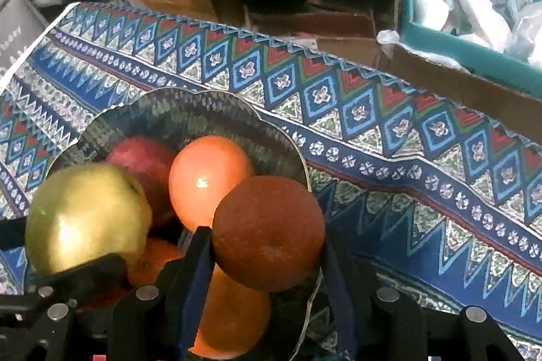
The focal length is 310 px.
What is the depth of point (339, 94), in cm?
24.1
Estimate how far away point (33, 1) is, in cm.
53.7
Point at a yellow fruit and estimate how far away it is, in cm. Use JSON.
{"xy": [91, 211], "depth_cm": 13.3}
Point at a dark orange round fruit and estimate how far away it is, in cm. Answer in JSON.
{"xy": [267, 222], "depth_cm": 10.1}
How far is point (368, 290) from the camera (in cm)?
8.0
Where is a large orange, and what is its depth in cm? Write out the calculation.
Position in the image: (212, 164)
Edges: (175, 212), (233, 142)
Size in pixels = sqrt((233 - 175)**2 + (212 - 142)**2) = 91 px
Physical size ~ 5.8 cm
Depth = focal length * physical size / size in pixels = 310 * 5.8 / 91 = 19.8 cm
